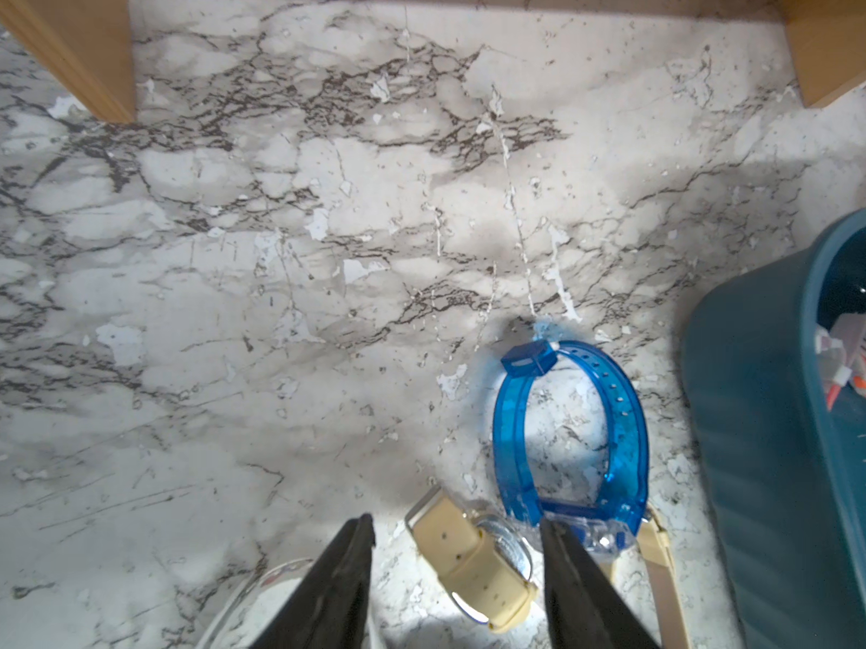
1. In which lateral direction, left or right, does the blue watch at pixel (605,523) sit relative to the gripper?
Confirmed: right.
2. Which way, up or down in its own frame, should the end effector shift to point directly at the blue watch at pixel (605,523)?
Move the gripper down.
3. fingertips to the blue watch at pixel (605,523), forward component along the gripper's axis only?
3 centimeters or so.
